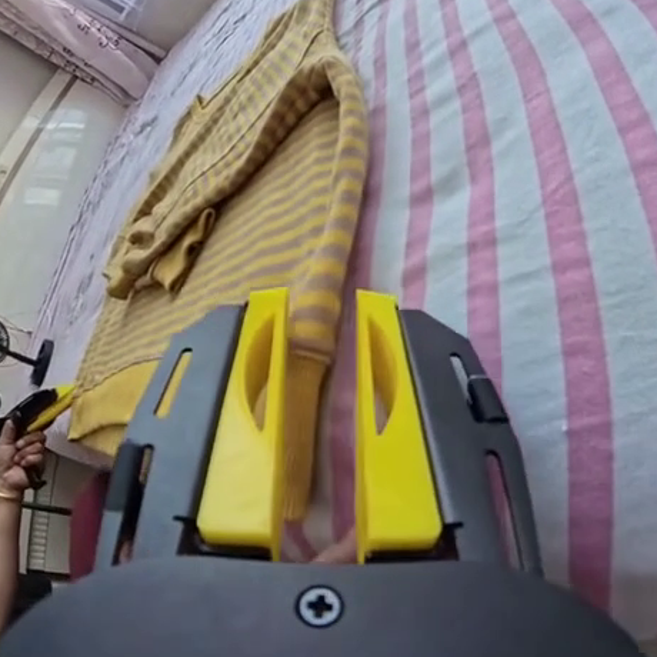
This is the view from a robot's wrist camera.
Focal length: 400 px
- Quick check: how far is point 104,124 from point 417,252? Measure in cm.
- Roughly 270.8 cm.
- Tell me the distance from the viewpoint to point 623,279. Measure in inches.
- 4.7 in, roughly.
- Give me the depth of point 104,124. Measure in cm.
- That's 211.0 cm.
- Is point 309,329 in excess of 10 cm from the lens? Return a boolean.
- true
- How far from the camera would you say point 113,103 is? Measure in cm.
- Point 113,103 sits about 216.3 cm away.
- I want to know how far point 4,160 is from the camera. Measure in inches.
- Depth: 67.0 in.
